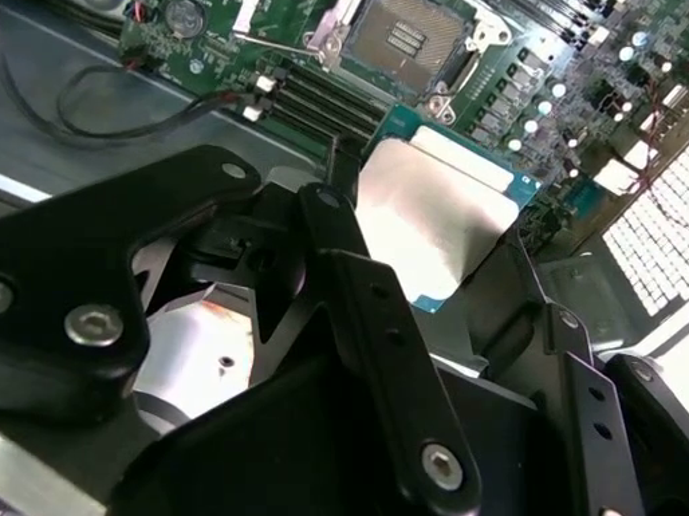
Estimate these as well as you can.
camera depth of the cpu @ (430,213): 0.14 metres.
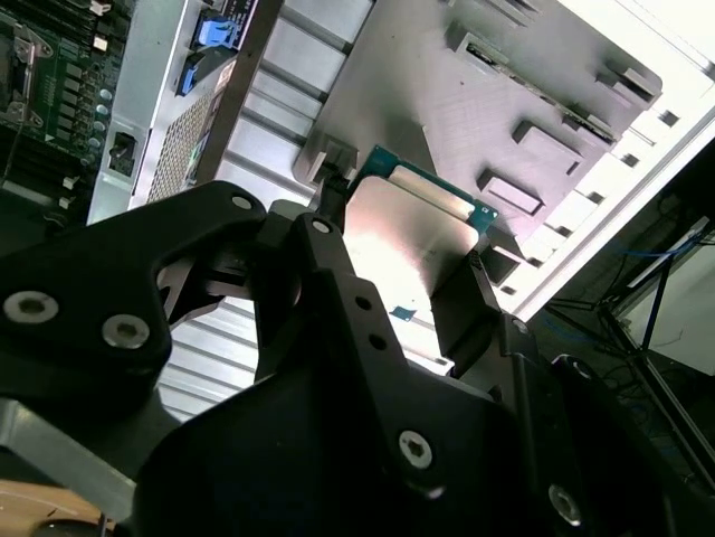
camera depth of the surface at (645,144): 0.36 metres.
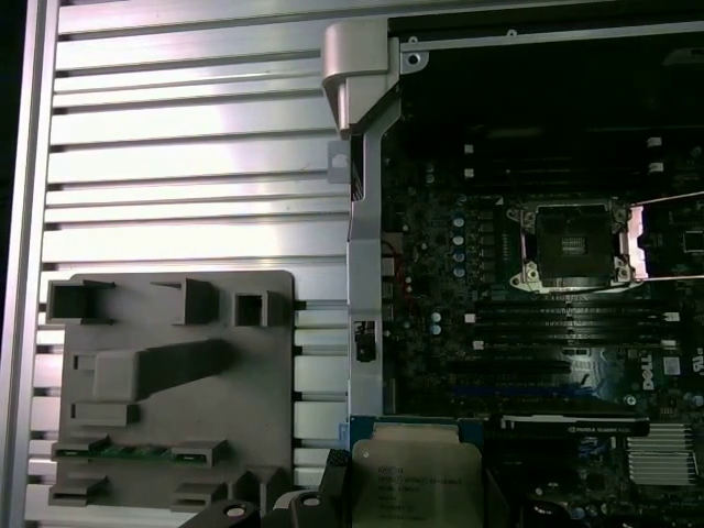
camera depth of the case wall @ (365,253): 0.21 metres.
